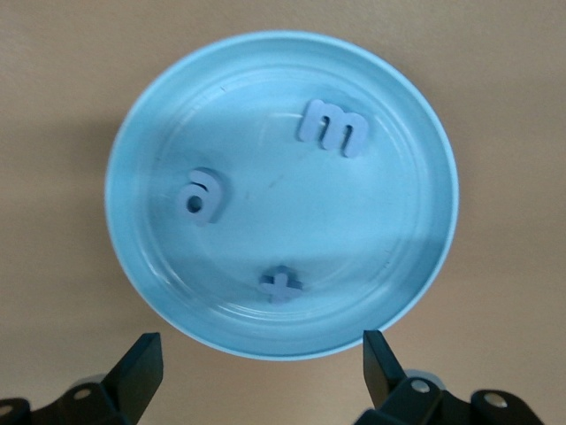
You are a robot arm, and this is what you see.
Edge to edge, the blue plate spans 0.192m.
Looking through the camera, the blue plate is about 0.205m away.
